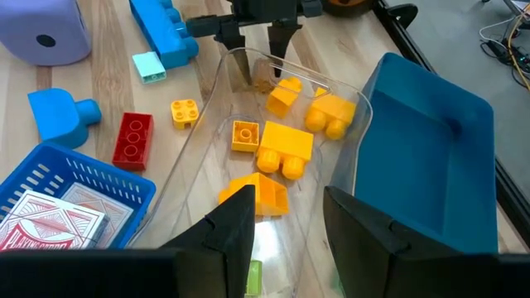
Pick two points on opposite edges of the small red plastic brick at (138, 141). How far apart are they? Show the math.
True span ~ 3.5 cm
Edge pixels: (118, 138), (150, 144)
Span in the image = sqrt((150 - 118)**2 + (144 - 138)**2) = 33 px
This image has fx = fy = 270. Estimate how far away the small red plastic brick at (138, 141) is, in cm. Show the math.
Depth = focal length * true span / span in the image = 270 * 3.5 / 33 = 28.6 cm
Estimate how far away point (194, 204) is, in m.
0.306
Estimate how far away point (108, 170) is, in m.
0.247
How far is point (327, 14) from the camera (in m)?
0.540
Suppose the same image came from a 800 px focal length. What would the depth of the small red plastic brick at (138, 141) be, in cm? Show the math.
Depth = focal length * true span / span in the image = 800 * 3.5 / 33 = 84.8 cm
